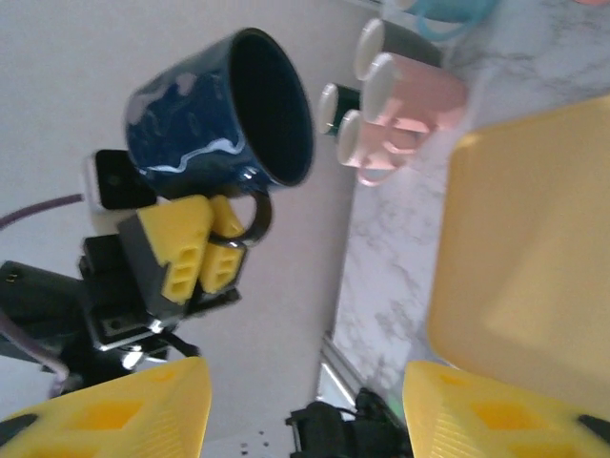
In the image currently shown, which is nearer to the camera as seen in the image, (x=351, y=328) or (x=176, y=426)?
(x=176, y=426)

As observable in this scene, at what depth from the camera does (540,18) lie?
14.73 inches

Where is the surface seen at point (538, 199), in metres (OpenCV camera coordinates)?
(0.221, -0.031, 0.353)

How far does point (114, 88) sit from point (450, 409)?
0.75 metres

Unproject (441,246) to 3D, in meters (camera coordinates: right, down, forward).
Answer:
(0.172, 0.018, 0.469)

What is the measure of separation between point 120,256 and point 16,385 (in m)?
0.65

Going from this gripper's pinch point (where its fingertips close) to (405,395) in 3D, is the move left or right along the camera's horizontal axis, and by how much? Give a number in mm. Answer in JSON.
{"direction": "right", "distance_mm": 24}

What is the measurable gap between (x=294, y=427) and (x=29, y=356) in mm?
335

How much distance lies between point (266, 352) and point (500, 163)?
603mm

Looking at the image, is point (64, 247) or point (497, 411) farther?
point (64, 247)

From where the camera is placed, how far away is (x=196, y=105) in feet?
0.61

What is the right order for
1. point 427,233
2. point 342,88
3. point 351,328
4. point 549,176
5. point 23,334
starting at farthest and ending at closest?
point 351,328 → point 342,88 → point 427,233 → point 549,176 → point 23,334

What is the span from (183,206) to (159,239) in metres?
0.02

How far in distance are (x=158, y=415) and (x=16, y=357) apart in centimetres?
29.2

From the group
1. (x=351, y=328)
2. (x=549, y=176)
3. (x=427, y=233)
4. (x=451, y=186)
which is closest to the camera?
(x=549, y=176)

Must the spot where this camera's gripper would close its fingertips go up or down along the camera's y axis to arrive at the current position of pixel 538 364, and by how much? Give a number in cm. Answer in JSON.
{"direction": "down", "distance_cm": 8.2}

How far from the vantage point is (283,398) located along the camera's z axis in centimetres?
83.6

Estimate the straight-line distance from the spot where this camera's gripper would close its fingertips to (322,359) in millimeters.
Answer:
780

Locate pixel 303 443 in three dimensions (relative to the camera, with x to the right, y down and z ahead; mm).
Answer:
(-2, 271, 478)

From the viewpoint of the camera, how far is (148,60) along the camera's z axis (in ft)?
2.20

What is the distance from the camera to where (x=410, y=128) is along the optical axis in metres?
0.47

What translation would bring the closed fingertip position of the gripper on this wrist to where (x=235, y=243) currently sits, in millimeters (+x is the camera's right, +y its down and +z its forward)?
(-38, -30, 110)

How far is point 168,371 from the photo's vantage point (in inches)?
3.25

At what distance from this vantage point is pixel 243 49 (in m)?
0.21

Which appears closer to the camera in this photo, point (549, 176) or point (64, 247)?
point (549, 176)

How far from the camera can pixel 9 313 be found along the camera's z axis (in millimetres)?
252

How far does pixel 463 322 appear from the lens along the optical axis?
427 millimetres
